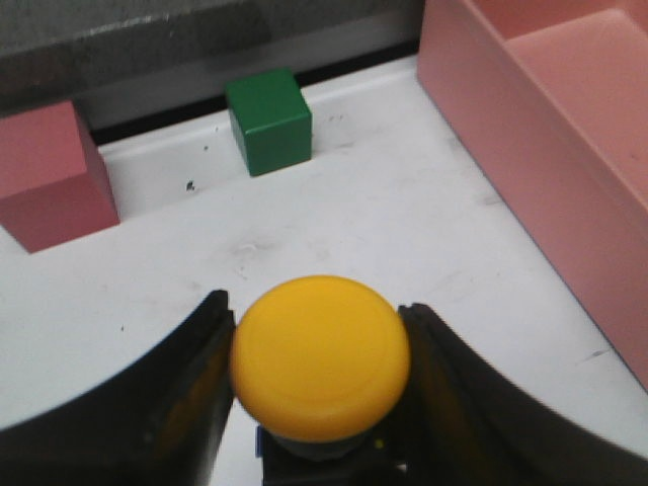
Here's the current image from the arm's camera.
- grip width for the button seen at (321, 356): 3.6 cm
- camera depth of the button seen at (321, 356): 10.1 cm
